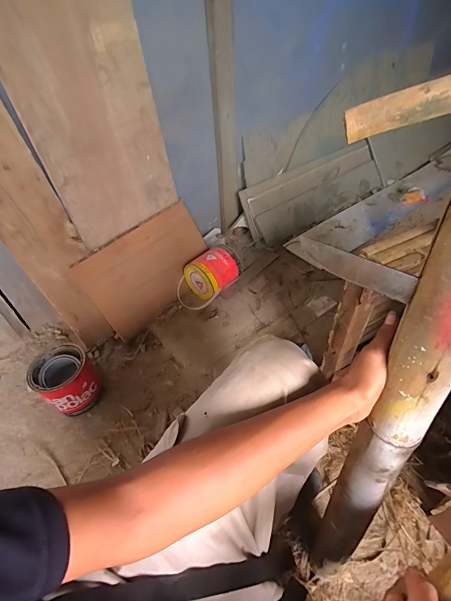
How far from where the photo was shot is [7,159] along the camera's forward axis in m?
0.712

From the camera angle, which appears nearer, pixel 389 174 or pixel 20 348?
pixel 20 348

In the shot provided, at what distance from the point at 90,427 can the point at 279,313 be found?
0.677 m

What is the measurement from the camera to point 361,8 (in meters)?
1.192

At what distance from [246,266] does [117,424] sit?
2.390 ft

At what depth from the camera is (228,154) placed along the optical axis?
1.188 meters

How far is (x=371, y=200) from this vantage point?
1.547m

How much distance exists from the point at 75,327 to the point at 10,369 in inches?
10.85

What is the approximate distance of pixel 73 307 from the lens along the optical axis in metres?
0.943

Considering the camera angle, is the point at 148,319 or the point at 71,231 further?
the point at 148,319

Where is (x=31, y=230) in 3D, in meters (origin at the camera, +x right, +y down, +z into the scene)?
(-0.493, -0.177, 0.775)

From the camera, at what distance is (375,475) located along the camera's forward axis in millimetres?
394

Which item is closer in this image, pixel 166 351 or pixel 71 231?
pixel 71 231

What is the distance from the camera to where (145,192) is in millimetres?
1007

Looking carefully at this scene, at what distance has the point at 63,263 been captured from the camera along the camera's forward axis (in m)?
0.861

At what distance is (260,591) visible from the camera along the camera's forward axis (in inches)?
14.14

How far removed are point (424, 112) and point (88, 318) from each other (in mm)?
982

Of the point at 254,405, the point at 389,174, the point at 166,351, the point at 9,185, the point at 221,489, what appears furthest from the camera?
the point at 389,174

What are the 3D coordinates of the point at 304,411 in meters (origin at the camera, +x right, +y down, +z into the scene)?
(0.089, 0.125, 0.342)

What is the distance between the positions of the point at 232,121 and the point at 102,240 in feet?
2.095

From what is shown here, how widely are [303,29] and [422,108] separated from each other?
1.264 meters

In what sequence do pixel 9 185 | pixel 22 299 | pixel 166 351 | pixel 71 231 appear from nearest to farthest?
pixel 9 185
pixel 71 231
pixel 166 351
pixel 22 299

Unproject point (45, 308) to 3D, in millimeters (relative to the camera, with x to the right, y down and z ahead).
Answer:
(-681, 32, 1156)
